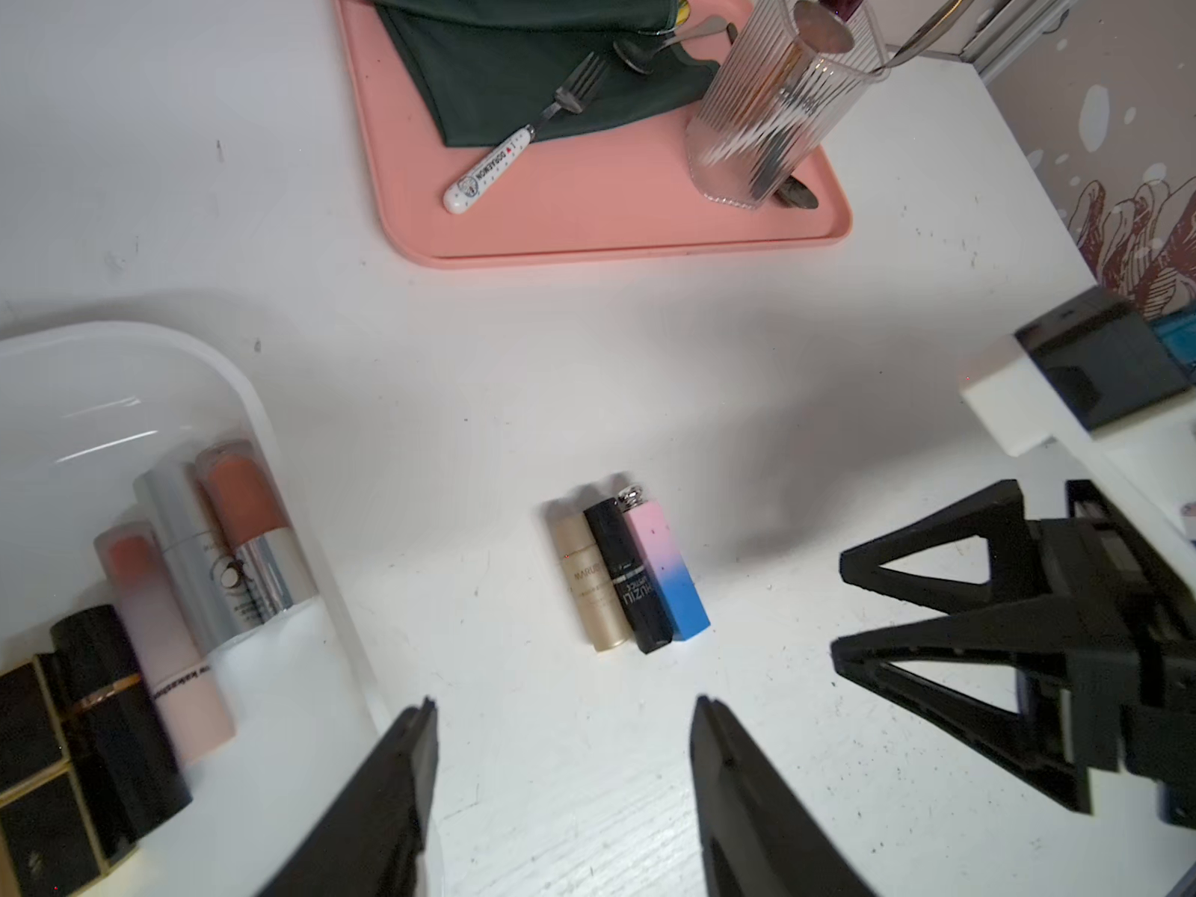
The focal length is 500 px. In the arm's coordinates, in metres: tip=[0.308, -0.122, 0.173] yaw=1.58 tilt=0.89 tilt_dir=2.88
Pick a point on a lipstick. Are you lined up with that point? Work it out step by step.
Lipstick: pixel (646, 618)
Where the gripper would land, going straight down: (460, 680)
Gap right in the picture ≈ 0.090 m
Gap up in the picture ≈ 0.026 m
Picture right, in the arm's axes = (cos(yaw), sin(yaw)) = (cos(1.58), sin(1.58)) = (-0.009, 1.000)
Picture up, in the arm's axes = (-sin(yaw), cos(yaw)) = (-1.000, -0.009)
Move = gap right × picture right + gap up × picture up = 0.090 × (-0.009, 1.000) + 0.026 × (-1.000, -0.009) = (-0.027, 0.090) m
New position = tip + move = (0.308, -0.122) + (-0.027, 0.090) = (0.281, -0.032) m
Length of the move = √((-0.027)² + 0.090²) = 0.094 m
Lined up (within 0.02 m)? 0.094 ≥ 0.02, so no
